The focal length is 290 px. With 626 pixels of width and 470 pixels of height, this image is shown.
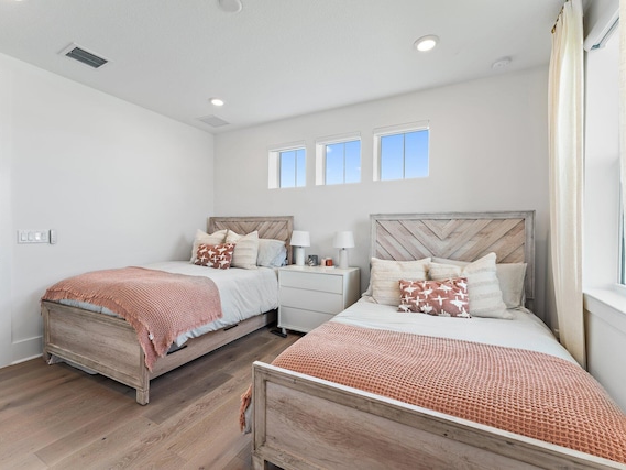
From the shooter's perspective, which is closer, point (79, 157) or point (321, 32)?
point (321, 32)

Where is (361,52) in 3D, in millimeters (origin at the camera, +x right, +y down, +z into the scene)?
(395, -1495, 2338)

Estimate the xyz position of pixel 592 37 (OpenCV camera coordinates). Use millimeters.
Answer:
(1667, -1176, 1719)

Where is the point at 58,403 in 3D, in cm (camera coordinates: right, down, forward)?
(-169, 112, 187)

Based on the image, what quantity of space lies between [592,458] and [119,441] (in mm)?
2047

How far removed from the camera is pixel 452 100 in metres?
2.88

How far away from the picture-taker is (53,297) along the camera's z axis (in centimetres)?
239

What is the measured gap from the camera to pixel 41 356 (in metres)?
2.59

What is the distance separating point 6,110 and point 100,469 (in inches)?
115

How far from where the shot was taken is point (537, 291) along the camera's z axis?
255 cm

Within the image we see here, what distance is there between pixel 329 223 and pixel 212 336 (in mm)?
1832

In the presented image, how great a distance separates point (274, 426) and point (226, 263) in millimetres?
2203

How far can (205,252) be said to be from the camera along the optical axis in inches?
134

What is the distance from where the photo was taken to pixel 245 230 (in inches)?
162

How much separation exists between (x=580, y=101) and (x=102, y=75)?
382 centimetres

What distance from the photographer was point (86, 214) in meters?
2.98

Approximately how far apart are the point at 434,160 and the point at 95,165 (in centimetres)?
361

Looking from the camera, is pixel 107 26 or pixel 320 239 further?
pixel 320 239

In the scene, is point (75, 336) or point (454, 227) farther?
point (454, 227)

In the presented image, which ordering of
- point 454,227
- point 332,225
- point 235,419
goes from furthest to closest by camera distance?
point 332,225 → point 454,227 → point 235,419

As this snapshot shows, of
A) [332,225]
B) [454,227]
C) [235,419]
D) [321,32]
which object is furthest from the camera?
[332,225]

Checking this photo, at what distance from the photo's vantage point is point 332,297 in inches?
115

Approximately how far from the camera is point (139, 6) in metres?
1.87
